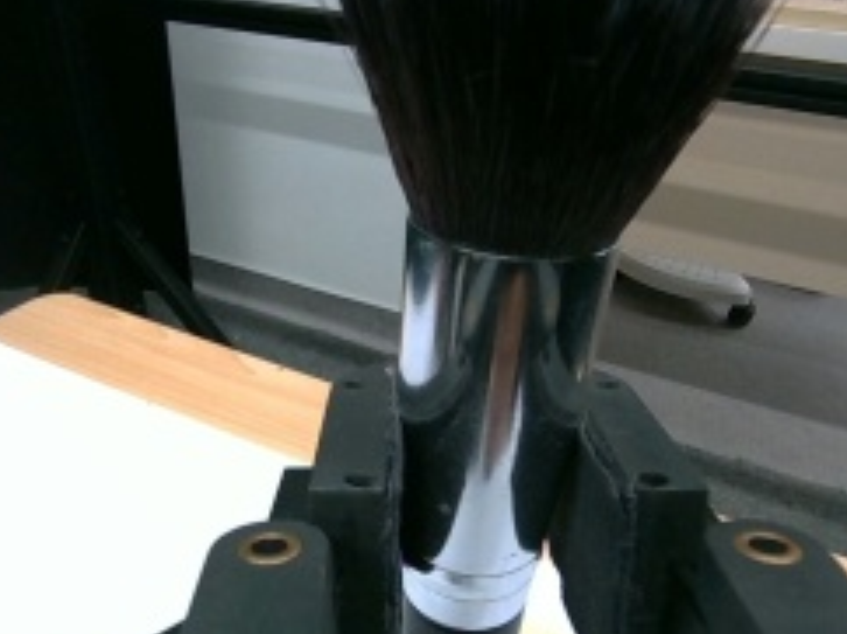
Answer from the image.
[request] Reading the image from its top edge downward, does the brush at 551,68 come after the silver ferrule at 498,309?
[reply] No
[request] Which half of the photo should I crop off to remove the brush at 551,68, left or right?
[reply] Right
